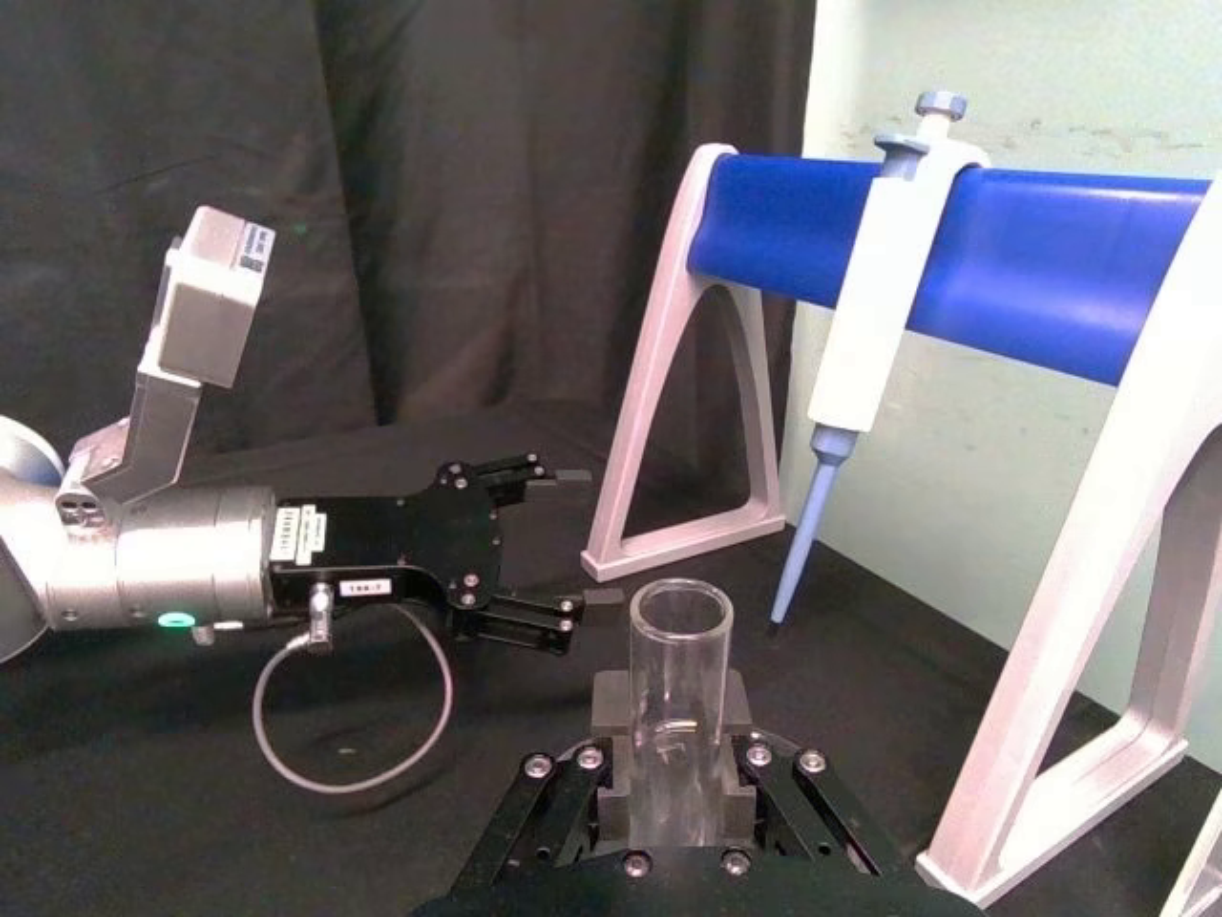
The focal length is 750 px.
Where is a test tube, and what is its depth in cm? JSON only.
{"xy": [680, 616], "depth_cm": 14.0}
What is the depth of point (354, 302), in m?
0.698
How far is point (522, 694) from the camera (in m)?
0.413
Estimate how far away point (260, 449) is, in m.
0.704
